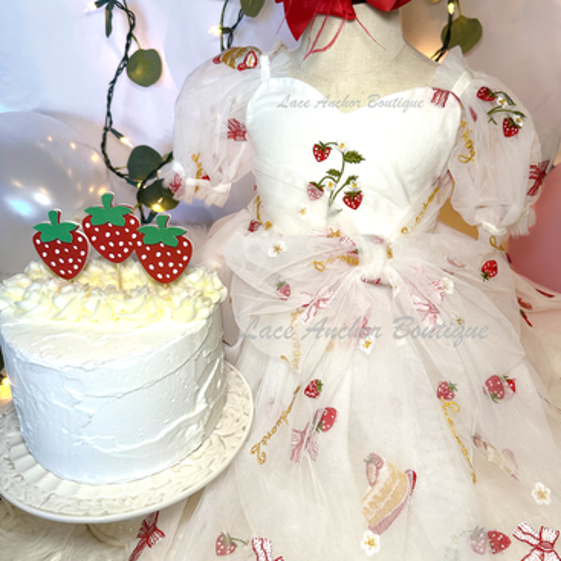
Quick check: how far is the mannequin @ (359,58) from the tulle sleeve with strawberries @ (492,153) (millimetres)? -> around 177 millimetres
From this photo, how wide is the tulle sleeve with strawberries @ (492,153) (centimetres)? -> around 9.8 centimetres
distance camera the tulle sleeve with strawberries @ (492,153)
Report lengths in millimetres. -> around 884 millimetres
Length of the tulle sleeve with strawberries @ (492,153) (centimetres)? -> around 20.5 centimetres
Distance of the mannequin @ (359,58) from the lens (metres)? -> around 0.836 metres
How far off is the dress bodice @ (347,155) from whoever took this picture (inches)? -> around 33.0 inches
